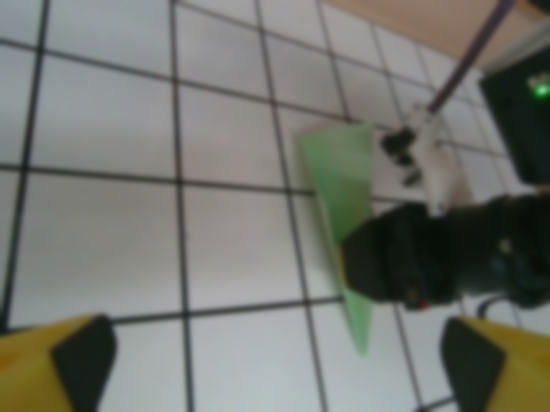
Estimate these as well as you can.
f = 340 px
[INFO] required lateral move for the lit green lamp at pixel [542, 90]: Right.
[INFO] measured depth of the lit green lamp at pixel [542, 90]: 142 millimeters.
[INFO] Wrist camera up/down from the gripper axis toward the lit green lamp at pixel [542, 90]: Up.
